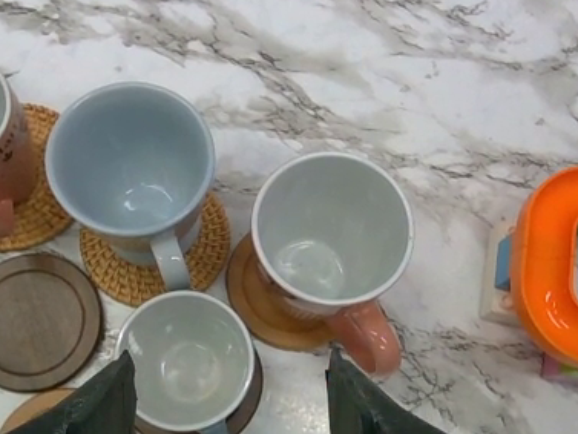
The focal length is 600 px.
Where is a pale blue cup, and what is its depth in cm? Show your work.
Position in the image: (131, 147)
Opposite edges: (112, 244), (146, 85)
Apparent size = √((146 - 112)² + (244 - 85)²) = 163 px
Real size ≈ 8.8 cm
Distance = focal length × real size / apparent size = 600 × 8.8 / 163 = 32.4 cm
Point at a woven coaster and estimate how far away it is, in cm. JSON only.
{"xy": [42, 220], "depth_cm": 39.9}
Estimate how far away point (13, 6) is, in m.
0.44
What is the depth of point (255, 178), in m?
0.42
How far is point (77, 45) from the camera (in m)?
0.44
